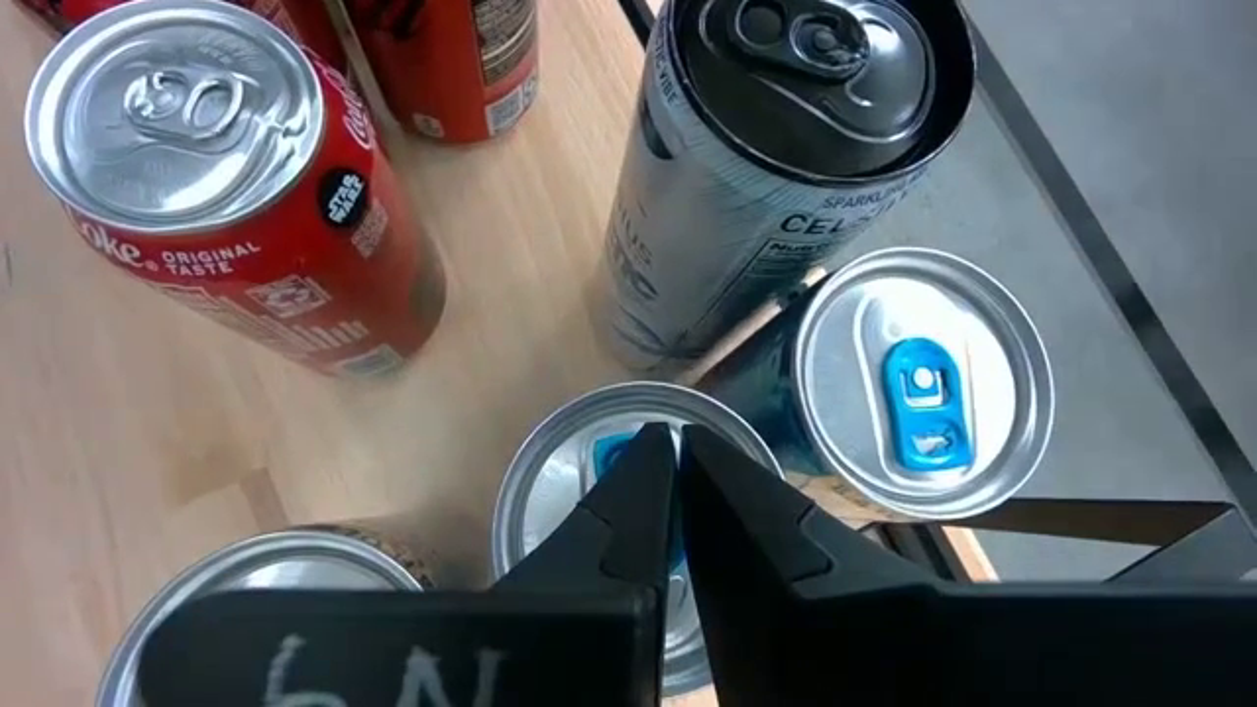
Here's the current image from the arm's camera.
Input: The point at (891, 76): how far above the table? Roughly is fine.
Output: 200 millimeters.
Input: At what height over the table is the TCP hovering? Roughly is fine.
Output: 178 millimeters.
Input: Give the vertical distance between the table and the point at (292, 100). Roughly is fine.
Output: 171 millimeters.
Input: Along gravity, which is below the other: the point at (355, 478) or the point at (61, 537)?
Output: The point at (61, 537).
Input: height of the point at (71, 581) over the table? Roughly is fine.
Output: 0 millimeters.
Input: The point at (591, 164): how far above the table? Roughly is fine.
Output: 43 millimeters.
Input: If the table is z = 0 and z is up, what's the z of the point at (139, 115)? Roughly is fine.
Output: 170 millimeters.
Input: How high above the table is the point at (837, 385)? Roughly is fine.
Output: 178 millimeters.
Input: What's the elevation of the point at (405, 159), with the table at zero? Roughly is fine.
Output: 43 millimeters.
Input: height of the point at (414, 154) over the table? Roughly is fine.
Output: 43 millimeters.
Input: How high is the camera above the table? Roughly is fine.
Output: 287 millimeters.
